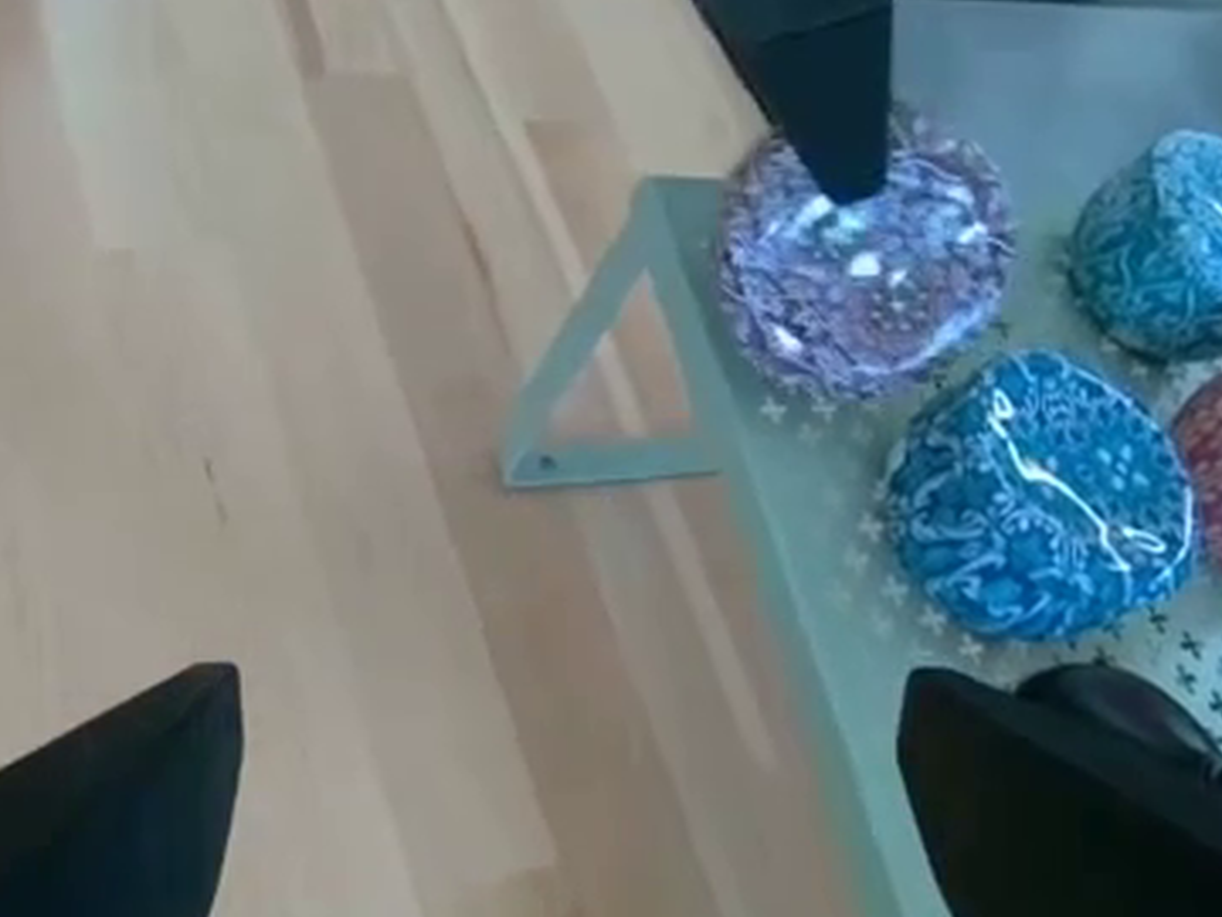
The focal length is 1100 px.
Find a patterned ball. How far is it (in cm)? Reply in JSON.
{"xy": [1040, 497], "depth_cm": 22.8}
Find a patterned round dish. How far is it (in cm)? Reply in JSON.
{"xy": [860, 283], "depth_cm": 24.4}
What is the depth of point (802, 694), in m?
0.245
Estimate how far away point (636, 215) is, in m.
0.295
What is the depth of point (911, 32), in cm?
206.9
